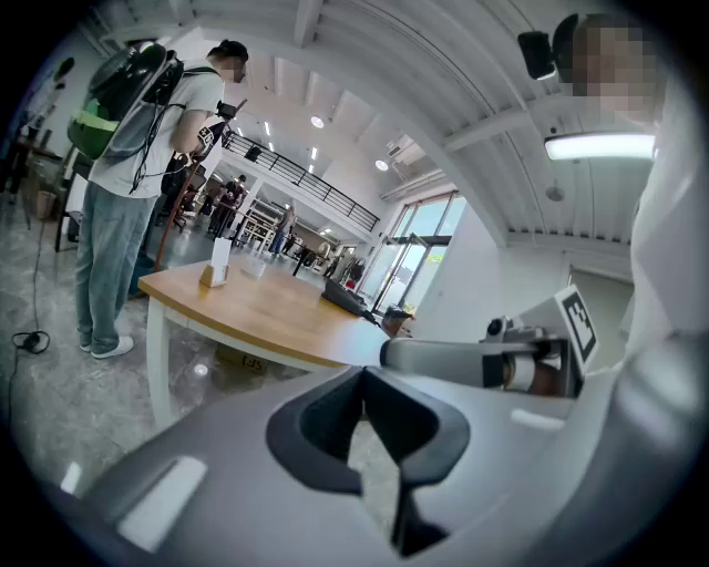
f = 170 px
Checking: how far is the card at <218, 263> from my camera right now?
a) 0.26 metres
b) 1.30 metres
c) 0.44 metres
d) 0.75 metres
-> c) 0.44 metres
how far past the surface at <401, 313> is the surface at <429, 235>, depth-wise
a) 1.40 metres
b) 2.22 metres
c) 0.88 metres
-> c) 0.88 metres
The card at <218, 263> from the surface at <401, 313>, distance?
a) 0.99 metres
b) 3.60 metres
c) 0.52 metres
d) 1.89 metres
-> b) 3.60 metres
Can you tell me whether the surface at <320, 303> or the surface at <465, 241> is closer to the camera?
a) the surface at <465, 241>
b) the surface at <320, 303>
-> b) the surface at <320, 303>
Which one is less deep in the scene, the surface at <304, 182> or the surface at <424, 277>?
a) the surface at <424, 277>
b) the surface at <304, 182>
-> a) the surface at <424, 277>
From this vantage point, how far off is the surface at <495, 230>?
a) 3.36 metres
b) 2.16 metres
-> b) 2.16 metres
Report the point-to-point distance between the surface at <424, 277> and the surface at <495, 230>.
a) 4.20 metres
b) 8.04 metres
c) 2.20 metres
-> c) 2.20 metres
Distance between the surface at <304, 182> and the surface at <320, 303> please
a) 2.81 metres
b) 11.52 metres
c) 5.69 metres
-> c) 5.69 metres
